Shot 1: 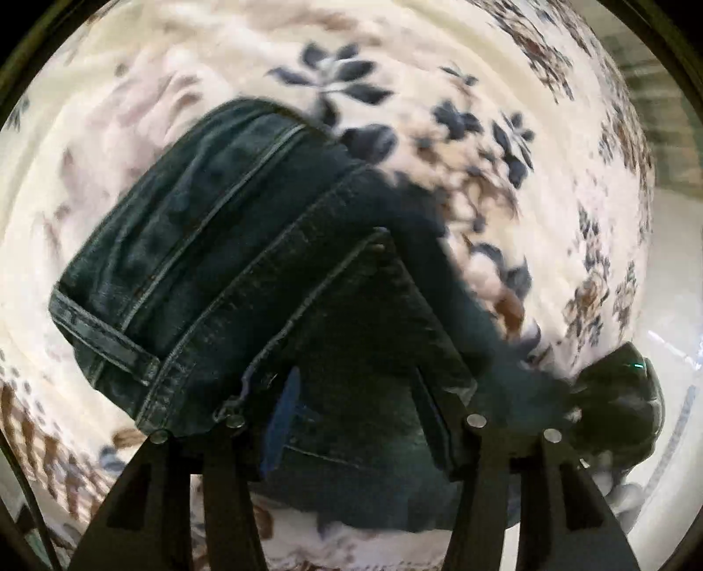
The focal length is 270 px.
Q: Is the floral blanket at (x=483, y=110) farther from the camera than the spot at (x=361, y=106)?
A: Yes
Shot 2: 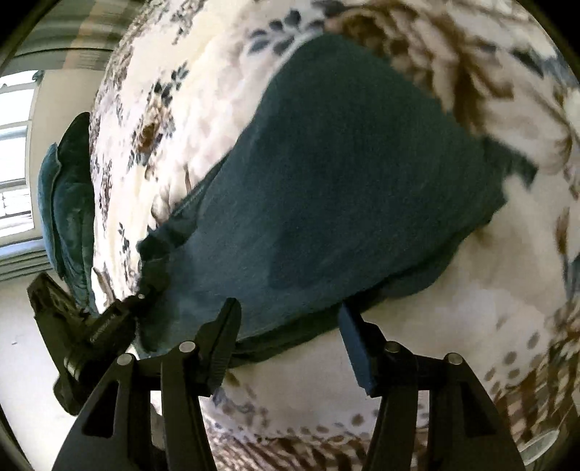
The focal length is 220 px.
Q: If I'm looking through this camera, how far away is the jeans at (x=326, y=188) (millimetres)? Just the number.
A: 118
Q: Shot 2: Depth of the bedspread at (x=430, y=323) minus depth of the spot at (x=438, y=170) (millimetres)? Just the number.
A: 35
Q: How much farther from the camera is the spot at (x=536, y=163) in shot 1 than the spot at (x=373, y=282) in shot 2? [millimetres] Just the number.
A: 54
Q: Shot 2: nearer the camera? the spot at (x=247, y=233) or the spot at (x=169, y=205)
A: spot at (x=247, y=233)
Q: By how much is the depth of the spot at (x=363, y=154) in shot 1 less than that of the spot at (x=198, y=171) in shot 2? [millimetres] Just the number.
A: 85
